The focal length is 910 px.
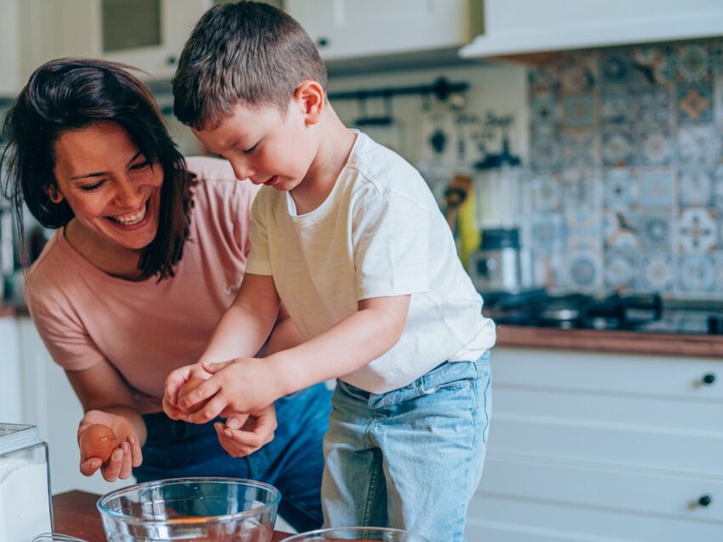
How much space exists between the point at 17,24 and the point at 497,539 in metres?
2.36

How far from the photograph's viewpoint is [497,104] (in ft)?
8.58

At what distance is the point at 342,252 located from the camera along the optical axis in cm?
103

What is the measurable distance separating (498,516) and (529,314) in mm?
476

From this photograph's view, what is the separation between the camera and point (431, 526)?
108cm

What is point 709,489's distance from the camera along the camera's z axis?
1873 mm

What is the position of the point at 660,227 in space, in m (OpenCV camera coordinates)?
(0.79, -0.11, 2.42)

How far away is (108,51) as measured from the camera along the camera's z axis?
302cm

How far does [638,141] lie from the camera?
2.42m

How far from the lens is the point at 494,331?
1.23m

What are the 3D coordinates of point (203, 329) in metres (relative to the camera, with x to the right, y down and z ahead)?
(-0.24, 0.09, 1.36)

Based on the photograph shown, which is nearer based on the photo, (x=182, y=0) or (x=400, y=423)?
(x=400, y=423)

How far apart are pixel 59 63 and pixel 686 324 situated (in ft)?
4.69

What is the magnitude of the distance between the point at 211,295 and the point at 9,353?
5.45 ft

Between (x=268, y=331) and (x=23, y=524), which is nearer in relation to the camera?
(x=23, y=524)

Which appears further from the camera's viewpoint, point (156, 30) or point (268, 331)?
point (156, 30)

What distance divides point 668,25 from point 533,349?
0.78m

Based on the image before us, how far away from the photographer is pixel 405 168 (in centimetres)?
104

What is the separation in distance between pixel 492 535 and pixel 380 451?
1040 millimetres

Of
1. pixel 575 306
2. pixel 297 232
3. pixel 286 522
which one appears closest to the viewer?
pixel 297 232

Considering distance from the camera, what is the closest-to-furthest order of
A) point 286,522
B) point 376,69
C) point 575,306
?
point 286,522 → point 575,306 → point 376,69

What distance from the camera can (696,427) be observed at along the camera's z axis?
6.21ft

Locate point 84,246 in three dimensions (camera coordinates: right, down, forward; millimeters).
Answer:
(-412, -37, 1336)
